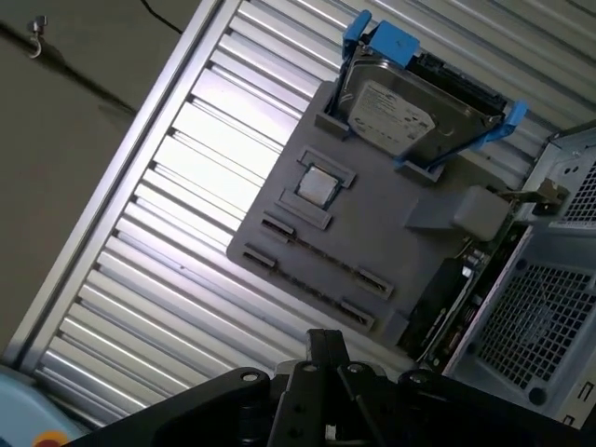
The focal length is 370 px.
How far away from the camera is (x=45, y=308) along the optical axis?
14.82 inches

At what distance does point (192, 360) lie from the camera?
37.9 cm

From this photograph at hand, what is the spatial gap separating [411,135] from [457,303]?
141mm

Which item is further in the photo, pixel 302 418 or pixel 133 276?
pixel 133 276

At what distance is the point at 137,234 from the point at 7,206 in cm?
103.7

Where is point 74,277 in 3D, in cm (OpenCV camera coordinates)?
(-23.2, 5.2, 37.7)

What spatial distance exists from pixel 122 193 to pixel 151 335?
0.150 meters

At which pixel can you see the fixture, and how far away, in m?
(372, 233), 0.370 m

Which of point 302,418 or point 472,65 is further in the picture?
point 472,65

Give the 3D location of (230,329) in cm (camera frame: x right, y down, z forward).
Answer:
(-7.0, 10.4, 37.9)

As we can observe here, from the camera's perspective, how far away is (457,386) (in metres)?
0.105

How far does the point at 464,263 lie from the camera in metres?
0.307

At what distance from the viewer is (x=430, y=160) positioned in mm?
325

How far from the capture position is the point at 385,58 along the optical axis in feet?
0.720

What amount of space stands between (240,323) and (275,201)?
0.430 feet

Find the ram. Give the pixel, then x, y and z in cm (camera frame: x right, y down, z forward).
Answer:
(445,304), at (12.0, 6.2, 30.0)

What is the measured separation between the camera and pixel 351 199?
370mm

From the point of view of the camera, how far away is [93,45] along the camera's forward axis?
1098 mm

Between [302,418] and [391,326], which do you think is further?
[391,326]
